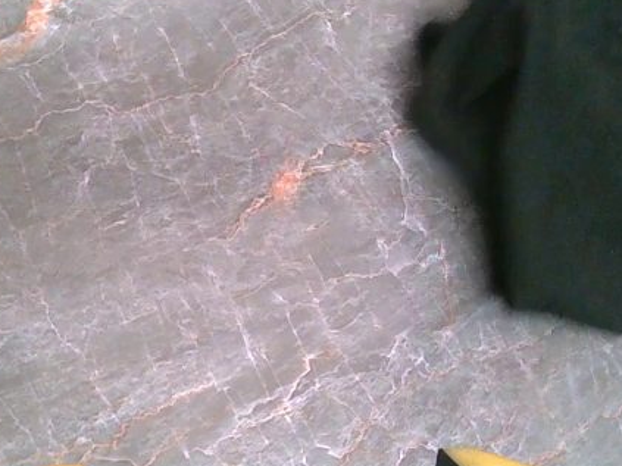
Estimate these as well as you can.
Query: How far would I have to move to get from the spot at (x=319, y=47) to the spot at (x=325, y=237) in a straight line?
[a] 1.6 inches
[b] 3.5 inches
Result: b
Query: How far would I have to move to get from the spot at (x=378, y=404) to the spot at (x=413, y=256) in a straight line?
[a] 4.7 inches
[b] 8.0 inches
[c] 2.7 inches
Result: c
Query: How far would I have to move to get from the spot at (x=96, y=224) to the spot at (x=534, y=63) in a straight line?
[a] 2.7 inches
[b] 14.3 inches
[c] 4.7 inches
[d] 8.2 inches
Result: d
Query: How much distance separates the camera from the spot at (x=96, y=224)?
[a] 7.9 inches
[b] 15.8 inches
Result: a
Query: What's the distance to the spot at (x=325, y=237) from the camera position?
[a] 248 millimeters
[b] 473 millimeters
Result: a
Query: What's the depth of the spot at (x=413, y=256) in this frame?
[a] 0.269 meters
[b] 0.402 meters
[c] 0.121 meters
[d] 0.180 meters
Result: a
